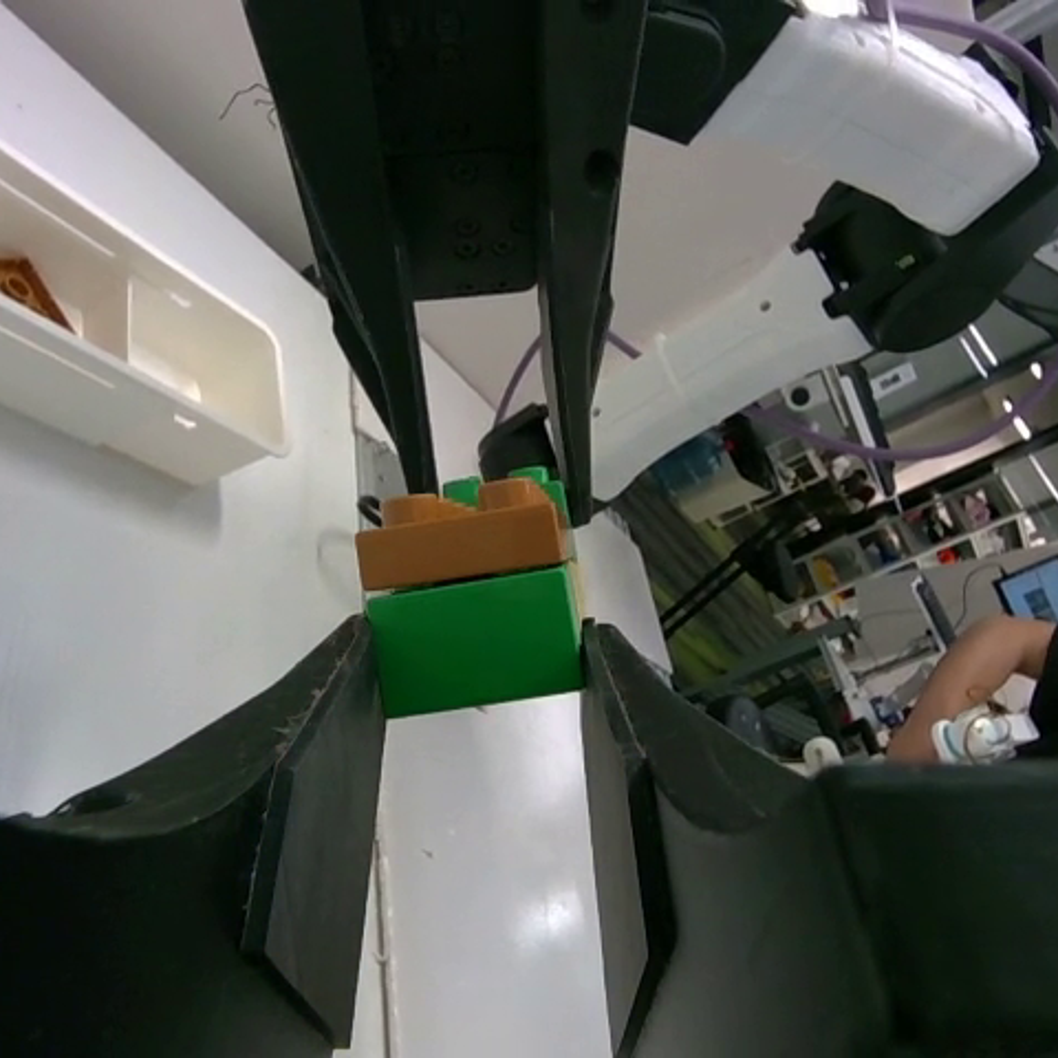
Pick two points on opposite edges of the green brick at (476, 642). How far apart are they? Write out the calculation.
Real size ≈ 1.9 cm
Endpoints: (467, 583), (486, 703)
Apparent size = √((486 − 467)² + (703 − 583)²) = 121 px
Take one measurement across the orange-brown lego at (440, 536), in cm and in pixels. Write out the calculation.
Real size ≈ 3.2 cm
Endpoints: (358, 551), (558, 517)
Apparent size = √((558 − 358)² + (551 − 517)²) = 203 px
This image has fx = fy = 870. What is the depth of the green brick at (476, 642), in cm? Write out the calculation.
Depth = focal length × real size ÷ apparent size = 870 × 1.9 ÷ 121 = 13.7 cm
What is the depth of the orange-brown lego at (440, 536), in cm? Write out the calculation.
Depth = focal length × real size ÷ apparent size = 870 × 3.2 ÷ 203 = 13.7 cm
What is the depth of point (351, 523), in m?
0.621
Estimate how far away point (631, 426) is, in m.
0.527
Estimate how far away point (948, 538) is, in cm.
488.8
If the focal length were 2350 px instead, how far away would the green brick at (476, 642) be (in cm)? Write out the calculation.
Depth = focal length × real size ÷ apparent size = 2350 × 1.9 ÷ 121 = 36.9 cm
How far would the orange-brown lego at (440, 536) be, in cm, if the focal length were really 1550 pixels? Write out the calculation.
Depth = focal length × real size ÷ apparent size = 1550 × 3.2 ÷ 203 = 24.4 cm
